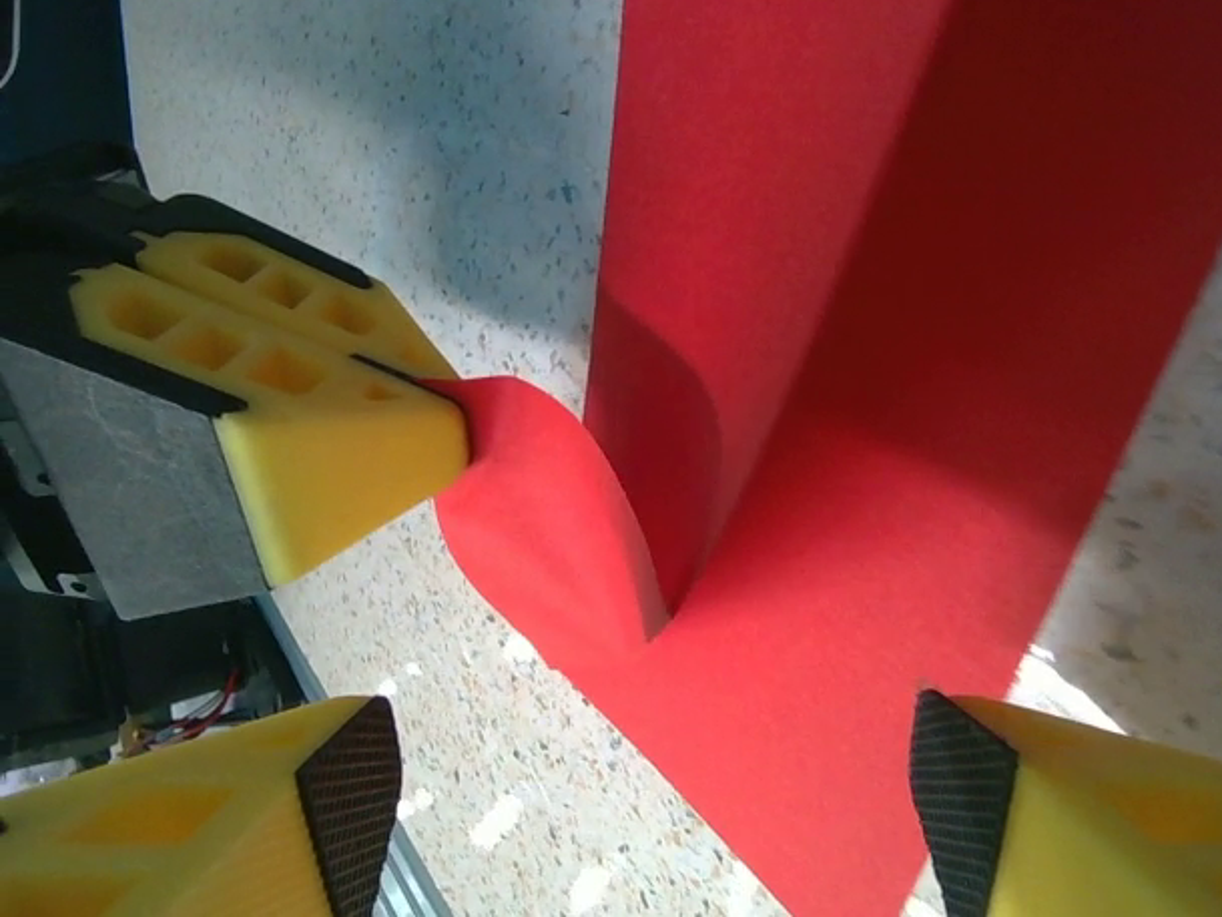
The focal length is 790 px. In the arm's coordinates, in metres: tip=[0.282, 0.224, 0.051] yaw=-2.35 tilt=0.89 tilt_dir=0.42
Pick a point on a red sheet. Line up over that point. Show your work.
Red sheet: pixel (901, 356)
Spot straight below the gripper: (873, 631)
Gap right in the image ≈ 0.002 m
Gap up in the image ≈ 0.043 m
Image right, in the arm's axes = (cos(yaw), sin(yaw)) = (cos(-2.35), sin(-2.35)) = (-0.703, -0.711)
Image up, in the arm's axes = (-sin(yaw), cos(yaw)) = (0.711, -0.703)
Move = gap right × image right + gap up × image up = 0.002 × (-0.703, -0.711) + 0.043 × (0.711, -0.703) = (0.029, -0.032) m
Goal = tip + move = (0.282, 0.224) + (0.029, -0.032) = (0.311, 0.192) m
Distance to move = √(0.029² + (-0.032)²) = 0.043 m
Lined up before moving (within 0.02 m)? 0.043 ≥ 0.02, so no
